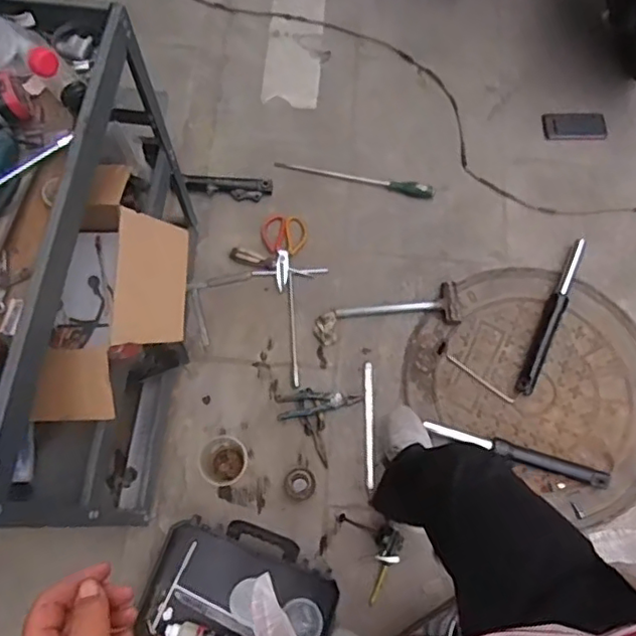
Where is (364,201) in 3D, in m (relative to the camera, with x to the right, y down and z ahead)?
(0.120, -0.299, 1.574)

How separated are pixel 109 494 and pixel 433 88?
135.0 centimetres

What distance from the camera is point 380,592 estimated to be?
4.155ft

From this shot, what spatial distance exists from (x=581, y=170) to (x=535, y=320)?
0.44 m

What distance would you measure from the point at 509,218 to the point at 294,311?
2.033ft

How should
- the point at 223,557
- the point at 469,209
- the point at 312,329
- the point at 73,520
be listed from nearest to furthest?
1. the point at 73,520
2. the point at 223,557
3. the point at 312,329
4. the point at 469,209

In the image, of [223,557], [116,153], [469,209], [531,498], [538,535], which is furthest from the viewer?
[469,209]

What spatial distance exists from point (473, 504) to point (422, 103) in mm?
1312

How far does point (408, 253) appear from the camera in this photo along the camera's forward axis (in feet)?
5.02

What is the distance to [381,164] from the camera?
1632 millimetres

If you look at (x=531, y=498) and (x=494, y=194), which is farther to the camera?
(x=494, y=194)

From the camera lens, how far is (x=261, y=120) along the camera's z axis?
1652mm

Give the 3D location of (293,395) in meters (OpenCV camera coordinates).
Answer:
(-0.056, 0.177, 1.391)

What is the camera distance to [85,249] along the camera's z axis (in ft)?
3.24

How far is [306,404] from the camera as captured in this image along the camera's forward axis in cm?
137.9

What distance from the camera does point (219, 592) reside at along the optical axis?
1.26 m

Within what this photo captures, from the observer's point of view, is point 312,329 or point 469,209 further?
point 469,209

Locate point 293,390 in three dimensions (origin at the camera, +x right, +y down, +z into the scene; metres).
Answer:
(-0.056, 0.167, 1.398)

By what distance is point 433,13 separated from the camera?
1832 millimetres

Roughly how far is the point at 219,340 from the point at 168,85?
785 millimetres

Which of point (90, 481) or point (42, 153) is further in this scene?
point (90, 481)

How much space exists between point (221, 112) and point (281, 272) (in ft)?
1.70

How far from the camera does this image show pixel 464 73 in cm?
175.8
